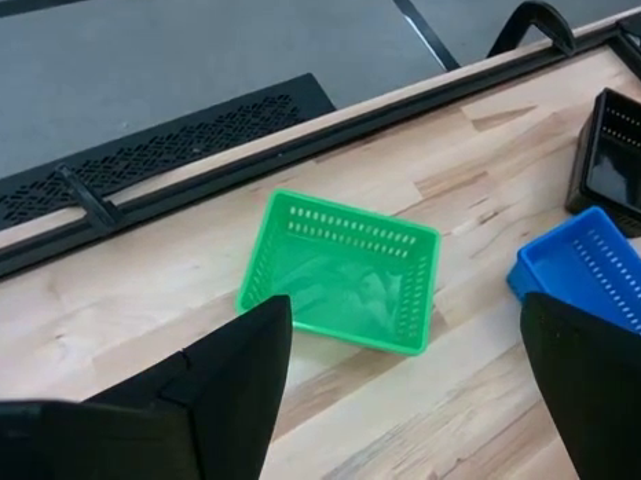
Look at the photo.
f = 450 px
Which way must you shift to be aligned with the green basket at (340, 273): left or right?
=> left
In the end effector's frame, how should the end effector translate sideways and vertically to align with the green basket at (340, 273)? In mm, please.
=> left 36 millimetres, down 125 millimetres
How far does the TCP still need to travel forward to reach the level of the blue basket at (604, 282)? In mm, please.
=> approx. 332 millimetres
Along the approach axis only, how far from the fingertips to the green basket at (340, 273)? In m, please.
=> approx. 0.299 metres
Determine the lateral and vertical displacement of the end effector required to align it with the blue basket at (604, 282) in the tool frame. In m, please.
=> right 0.243 metres, down 0.151 metres
